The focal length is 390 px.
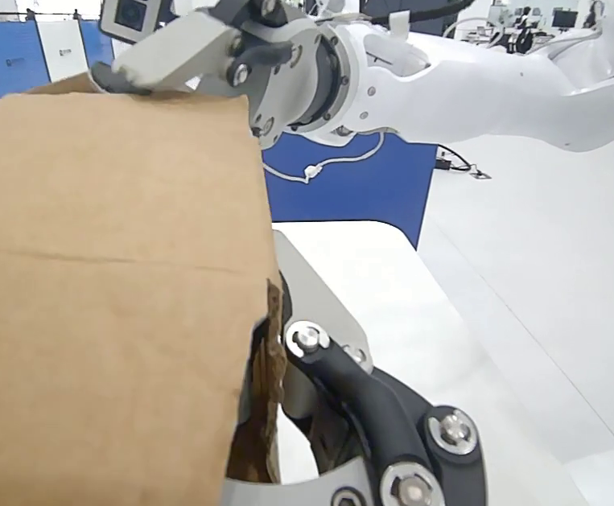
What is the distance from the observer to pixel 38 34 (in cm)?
380.2

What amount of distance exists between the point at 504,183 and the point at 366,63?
2.920 meters

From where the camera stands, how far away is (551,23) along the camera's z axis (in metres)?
6.107

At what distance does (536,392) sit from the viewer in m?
1.329

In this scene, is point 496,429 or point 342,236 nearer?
point 496,429

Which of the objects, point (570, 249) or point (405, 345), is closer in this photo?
point (405, 345)

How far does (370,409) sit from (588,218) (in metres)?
2.945

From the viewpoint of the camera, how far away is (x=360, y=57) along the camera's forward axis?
0.850ft

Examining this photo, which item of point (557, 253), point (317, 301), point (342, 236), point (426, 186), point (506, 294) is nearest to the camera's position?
point (317, 301)

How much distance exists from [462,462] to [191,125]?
3.98 inches

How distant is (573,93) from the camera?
0.364 meters

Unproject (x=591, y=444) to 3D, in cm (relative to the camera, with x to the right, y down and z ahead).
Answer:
(82.3, 55.4, 117.1)

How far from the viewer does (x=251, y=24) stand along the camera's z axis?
16.0 centimetres

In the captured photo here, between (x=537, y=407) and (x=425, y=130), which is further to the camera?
(x=537, y=407)

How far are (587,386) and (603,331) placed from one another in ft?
1.188

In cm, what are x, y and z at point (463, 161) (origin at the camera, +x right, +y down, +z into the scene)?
(118.0, -69.7, 301.6)

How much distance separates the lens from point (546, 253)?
6.871 ft

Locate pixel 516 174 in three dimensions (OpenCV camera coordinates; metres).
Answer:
(1.573, -0.596, 3.023)

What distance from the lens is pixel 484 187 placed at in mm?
2763

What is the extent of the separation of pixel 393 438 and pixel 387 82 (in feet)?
0.876

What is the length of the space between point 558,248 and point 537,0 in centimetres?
608.8

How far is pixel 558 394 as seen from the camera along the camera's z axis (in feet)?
4.334

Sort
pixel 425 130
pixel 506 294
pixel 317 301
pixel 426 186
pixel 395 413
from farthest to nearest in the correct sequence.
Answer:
1. pixel 506 294
2. pixel 426 186
3. pixel 425 130
4. pixel 317 301
5. pixel 395 413
